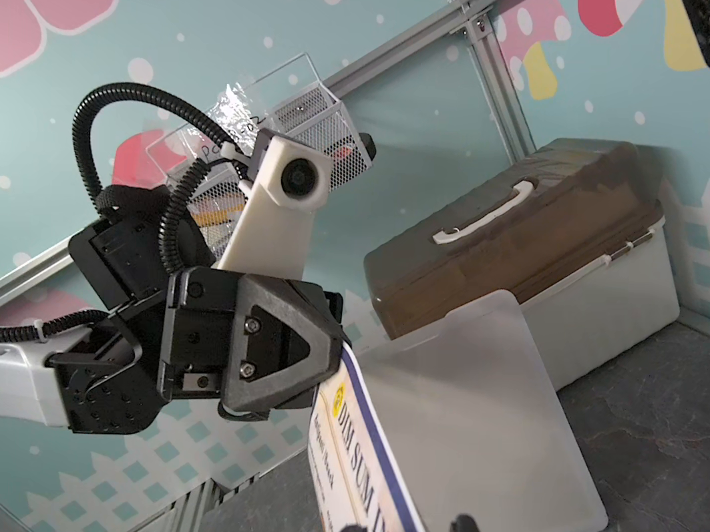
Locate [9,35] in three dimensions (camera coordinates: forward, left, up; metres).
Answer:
(0.636, 0.424, 0.264)

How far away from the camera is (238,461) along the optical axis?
0.795 meters

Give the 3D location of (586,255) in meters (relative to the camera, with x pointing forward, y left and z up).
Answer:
(0.459, -0.251, 0.011)

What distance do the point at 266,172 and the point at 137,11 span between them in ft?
1.726

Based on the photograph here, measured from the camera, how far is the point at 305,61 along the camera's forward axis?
25.06 inches

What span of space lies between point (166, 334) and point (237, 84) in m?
0.451

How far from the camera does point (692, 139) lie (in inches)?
16.63

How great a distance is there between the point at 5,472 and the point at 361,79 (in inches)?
31.33

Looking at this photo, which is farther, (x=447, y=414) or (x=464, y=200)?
(x=464, y=200)

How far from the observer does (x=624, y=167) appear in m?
0.447

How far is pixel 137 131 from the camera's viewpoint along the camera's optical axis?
67.3 centimetres

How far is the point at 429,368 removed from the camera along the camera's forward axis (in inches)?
14.17

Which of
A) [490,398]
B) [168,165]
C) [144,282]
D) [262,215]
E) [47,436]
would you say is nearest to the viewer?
[262,215]

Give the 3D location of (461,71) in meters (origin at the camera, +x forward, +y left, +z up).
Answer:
(0.700, -0.169, 0.276)

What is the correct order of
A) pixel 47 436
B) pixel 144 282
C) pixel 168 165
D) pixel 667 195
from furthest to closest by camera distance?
pixel 47 436, pixel 168 165, pixel 667 195, pixel 144 282

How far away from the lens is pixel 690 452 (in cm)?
36.4

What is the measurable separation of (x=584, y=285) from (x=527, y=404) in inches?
7.20

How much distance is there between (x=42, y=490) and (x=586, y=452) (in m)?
0.834

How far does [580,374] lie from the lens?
19.68 inches

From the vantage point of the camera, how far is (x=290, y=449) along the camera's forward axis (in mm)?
799

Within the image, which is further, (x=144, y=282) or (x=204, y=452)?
(x=204, y=452)

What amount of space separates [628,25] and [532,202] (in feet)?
0.609

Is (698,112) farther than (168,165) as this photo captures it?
No
